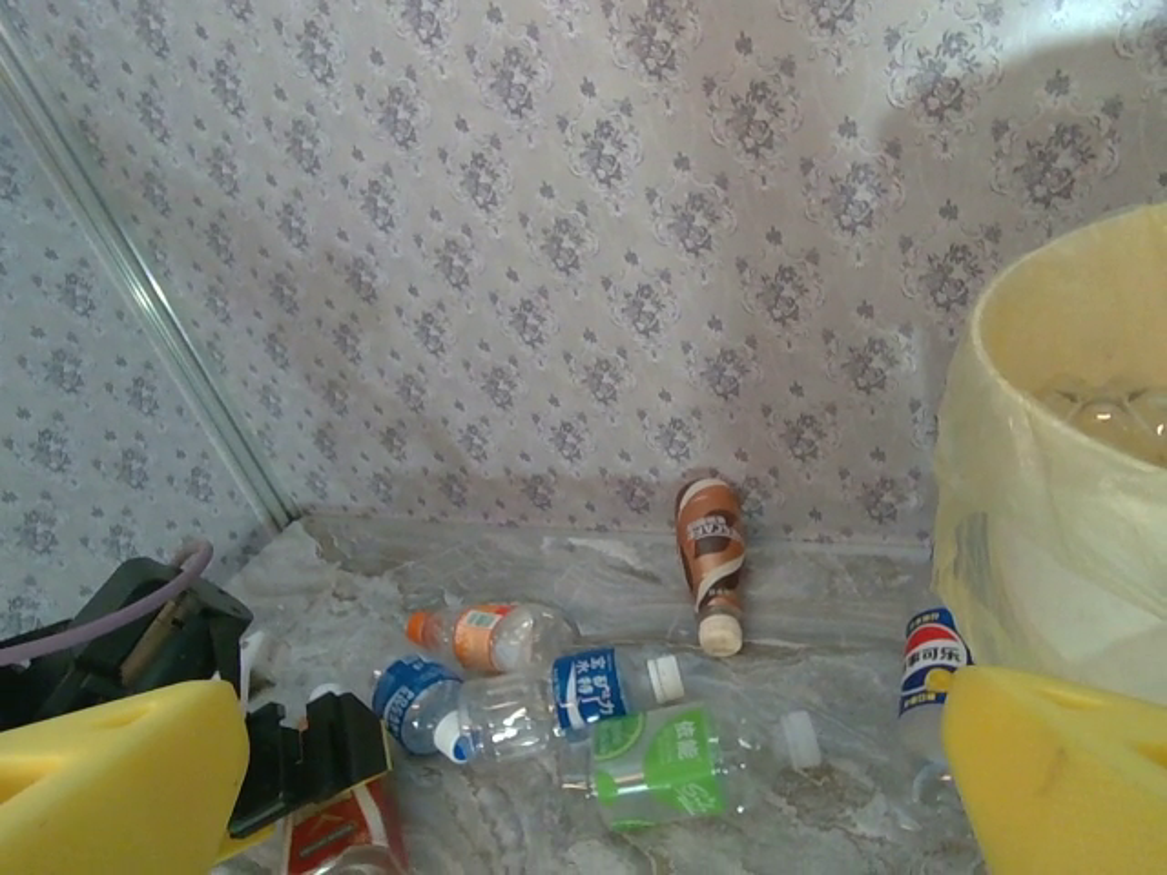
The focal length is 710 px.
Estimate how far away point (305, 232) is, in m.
0.704
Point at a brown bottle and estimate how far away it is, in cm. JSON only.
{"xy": [708, 556], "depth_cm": 58.7}
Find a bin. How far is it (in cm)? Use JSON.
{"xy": [1047, 529], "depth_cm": 22.6}
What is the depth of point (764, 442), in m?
0.624
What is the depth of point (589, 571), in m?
0.691
